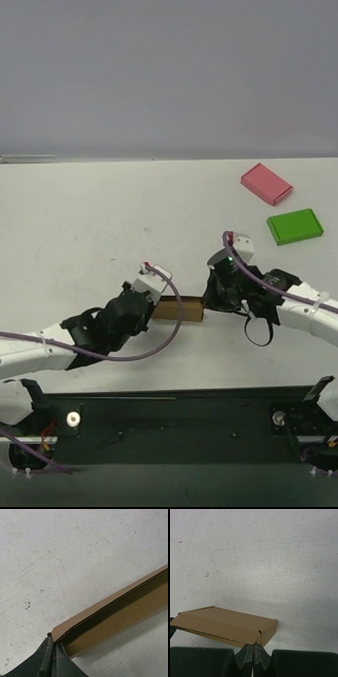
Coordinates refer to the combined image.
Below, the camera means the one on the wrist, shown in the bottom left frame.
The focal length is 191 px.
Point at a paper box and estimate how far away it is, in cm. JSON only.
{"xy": [134, 607], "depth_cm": 14.7}
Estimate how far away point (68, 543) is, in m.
0.260
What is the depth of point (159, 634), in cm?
21.5
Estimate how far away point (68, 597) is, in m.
0.244
